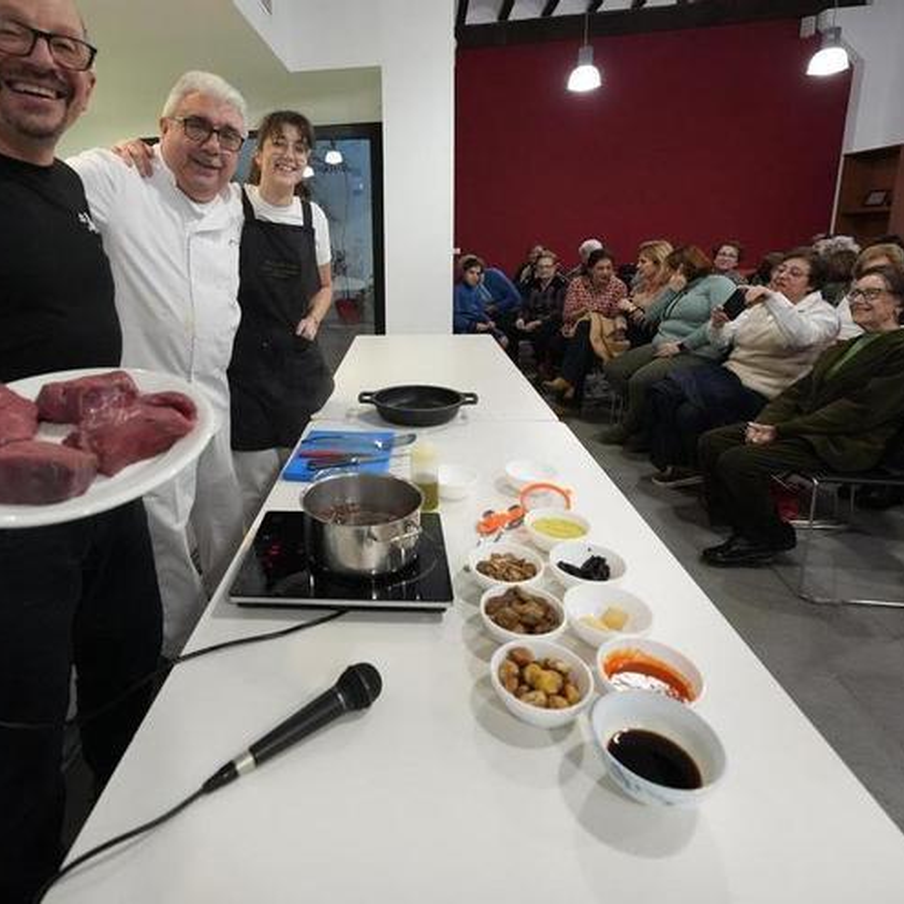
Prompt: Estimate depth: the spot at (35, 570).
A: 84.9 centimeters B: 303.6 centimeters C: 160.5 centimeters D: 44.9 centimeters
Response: A

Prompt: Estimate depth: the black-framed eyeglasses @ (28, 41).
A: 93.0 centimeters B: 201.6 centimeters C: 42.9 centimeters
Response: A

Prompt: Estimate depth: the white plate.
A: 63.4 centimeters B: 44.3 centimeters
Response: A

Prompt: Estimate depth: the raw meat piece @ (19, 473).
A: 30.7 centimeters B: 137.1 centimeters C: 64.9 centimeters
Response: C

